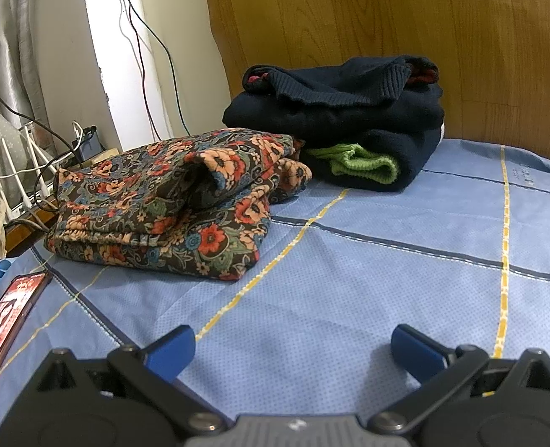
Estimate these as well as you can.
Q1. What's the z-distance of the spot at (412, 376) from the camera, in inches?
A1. 4.0 inches or so.

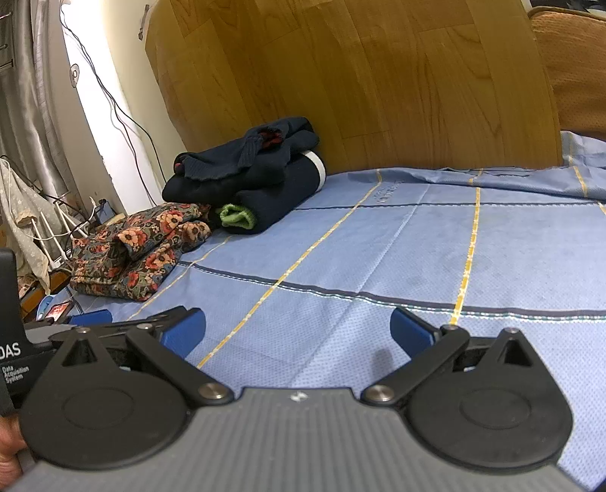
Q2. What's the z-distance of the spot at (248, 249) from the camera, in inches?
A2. 12.5 inches or so.

